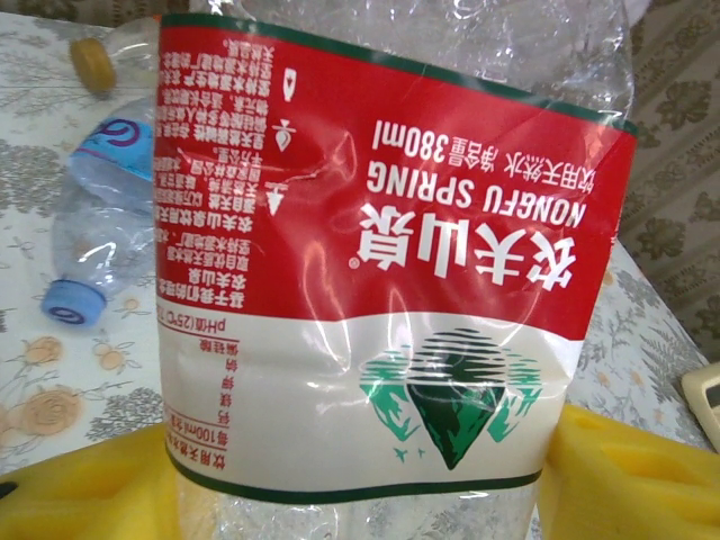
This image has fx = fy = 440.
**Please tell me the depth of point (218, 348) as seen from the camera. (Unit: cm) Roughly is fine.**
6 cm.

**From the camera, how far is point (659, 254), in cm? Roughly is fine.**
68 cm.

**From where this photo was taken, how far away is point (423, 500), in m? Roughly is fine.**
0.07 m.

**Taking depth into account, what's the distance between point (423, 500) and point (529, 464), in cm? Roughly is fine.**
2 cm.

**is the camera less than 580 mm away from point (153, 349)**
Yes.

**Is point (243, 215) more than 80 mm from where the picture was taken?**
No.

